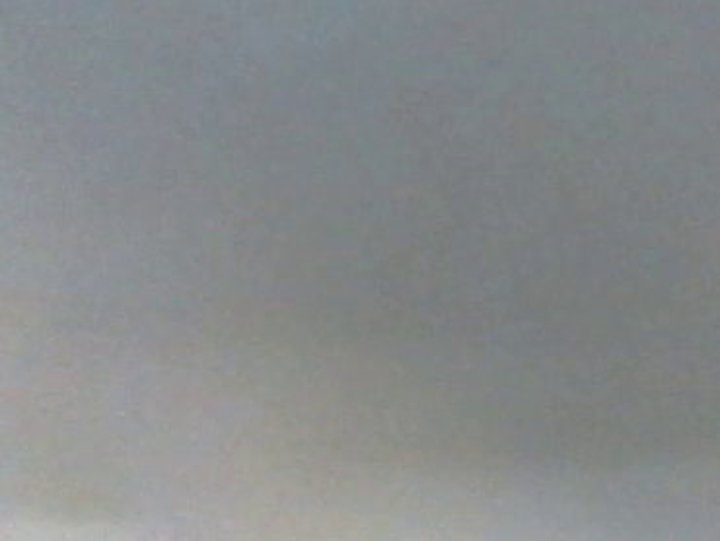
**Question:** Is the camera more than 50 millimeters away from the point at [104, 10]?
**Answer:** yep

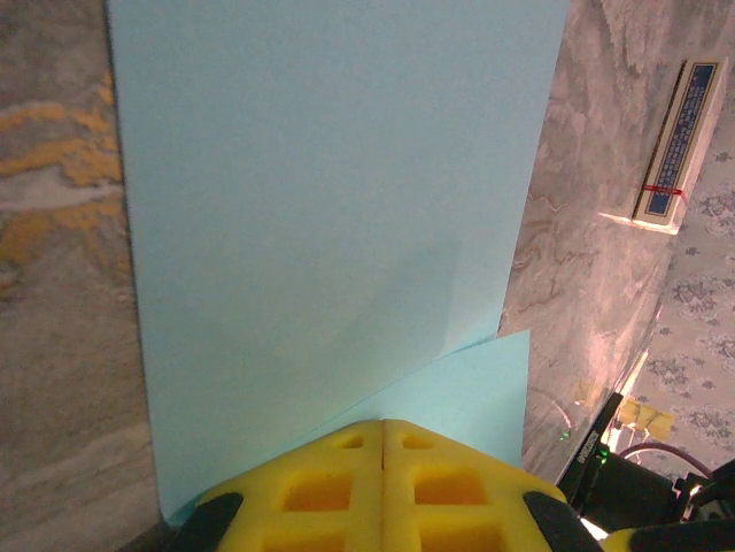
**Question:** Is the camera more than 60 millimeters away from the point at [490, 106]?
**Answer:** yep

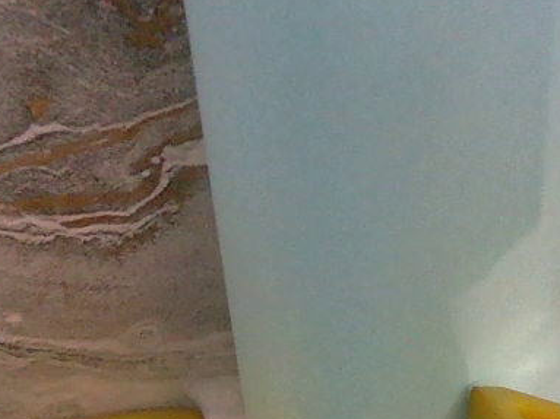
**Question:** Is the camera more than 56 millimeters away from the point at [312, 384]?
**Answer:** yep

